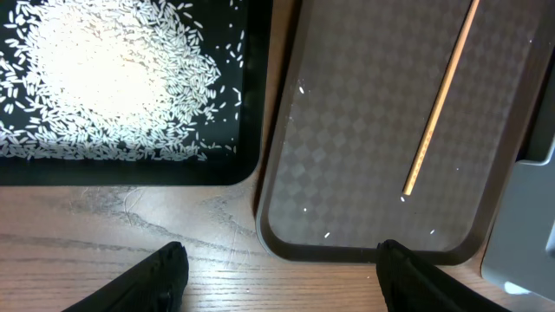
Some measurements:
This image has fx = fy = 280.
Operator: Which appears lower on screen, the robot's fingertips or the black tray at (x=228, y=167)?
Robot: the robot's fingertips
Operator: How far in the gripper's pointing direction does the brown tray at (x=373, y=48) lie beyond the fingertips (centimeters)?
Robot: 20.6 centimeters
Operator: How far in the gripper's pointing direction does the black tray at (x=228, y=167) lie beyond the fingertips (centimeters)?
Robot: 13.6 centimeters
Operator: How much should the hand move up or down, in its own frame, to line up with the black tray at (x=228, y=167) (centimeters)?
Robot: 3.9 centimeters down
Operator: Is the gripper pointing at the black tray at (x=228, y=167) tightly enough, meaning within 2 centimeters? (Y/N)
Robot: N
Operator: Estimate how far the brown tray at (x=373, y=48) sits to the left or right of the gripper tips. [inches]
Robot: 3.4 inches right
